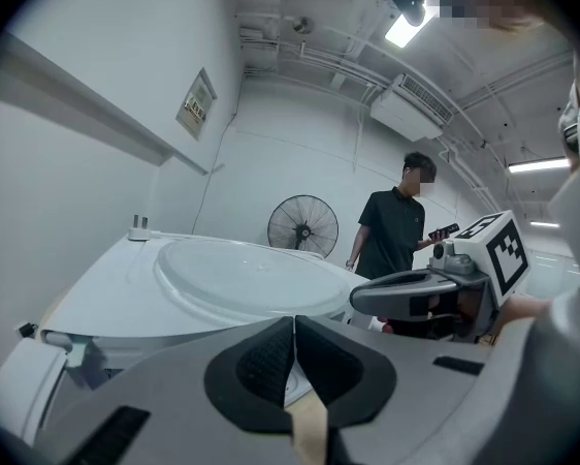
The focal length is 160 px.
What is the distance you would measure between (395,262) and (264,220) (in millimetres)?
1425

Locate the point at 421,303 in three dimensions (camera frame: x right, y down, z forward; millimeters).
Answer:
(114, 60, 103)

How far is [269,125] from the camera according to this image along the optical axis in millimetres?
1789

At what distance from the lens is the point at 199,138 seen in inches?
51.12

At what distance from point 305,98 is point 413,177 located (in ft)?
6.210

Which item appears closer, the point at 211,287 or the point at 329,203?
the point at 211,287

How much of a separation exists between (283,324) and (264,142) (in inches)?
83.03

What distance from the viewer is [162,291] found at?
10.3 centimetres

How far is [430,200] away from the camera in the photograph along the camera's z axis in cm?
216.5

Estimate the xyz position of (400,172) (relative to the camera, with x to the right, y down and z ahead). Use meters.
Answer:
(1.716, -0.952, 2.044)

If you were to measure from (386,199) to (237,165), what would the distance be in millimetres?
1636

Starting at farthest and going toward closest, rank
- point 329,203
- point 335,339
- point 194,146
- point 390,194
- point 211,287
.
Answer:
point 329,203 → point 194,146 → point 390,194 → point 211,287 → point 335,339

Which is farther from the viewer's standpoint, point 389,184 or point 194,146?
point 389,184

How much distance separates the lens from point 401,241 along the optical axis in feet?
2.794

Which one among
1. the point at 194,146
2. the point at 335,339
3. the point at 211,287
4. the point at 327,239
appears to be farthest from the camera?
the point at 327,239

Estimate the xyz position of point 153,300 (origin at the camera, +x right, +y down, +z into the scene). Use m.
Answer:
(-0.104, 0.050, 0.089)

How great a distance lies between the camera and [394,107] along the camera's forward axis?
57.04 inches

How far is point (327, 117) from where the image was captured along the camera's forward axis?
1.857m

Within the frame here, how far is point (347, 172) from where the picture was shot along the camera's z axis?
76.87 inches

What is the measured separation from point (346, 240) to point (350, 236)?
8.2 cm

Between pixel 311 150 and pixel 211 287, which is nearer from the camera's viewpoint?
pixel 211 287

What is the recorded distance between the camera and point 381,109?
5.132 ft

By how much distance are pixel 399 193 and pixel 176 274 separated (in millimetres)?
1179
